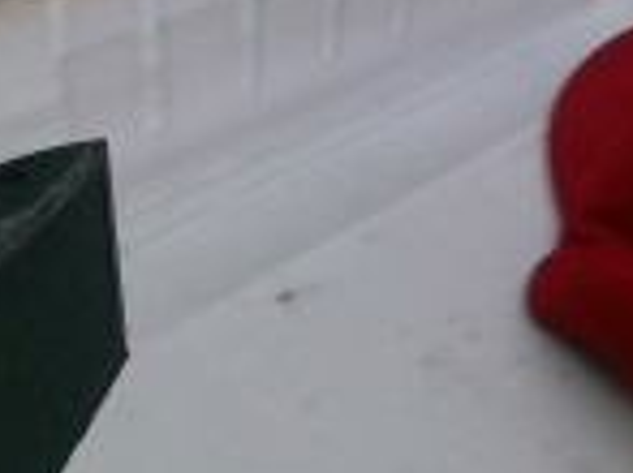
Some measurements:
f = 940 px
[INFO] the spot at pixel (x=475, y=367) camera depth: 268mm
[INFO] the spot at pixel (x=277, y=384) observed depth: 265mm
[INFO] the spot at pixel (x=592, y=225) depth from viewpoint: 291mm
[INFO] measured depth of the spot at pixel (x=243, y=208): 329mm
